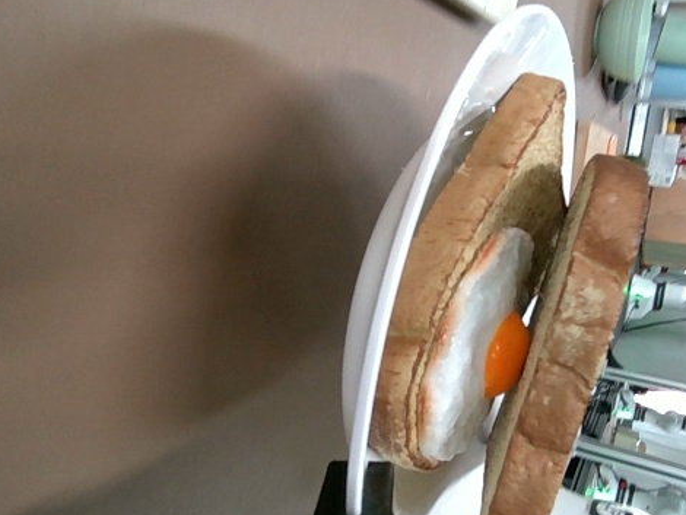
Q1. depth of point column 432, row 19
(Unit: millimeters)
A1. 290 millimeters.

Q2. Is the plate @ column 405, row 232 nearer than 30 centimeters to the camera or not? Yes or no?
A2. Yes.

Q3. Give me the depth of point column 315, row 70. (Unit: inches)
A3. 8.4 inches.

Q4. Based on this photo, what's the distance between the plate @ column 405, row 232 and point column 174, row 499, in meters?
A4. 0.121 meters.

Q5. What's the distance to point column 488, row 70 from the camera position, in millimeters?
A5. 185 millimeters.

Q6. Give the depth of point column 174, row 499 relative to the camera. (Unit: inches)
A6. 7.2 inches.

